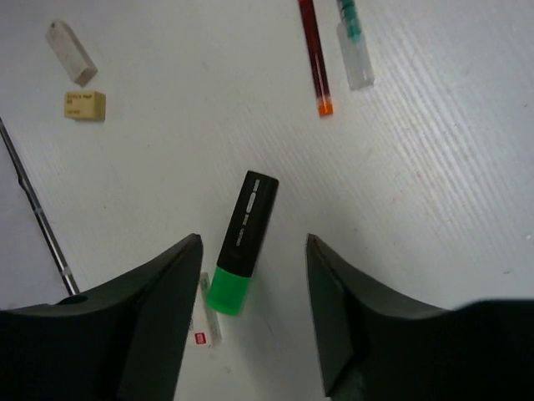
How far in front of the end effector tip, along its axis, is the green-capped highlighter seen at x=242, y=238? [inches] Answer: ~1.8 inches
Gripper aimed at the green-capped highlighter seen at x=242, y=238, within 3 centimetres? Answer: no
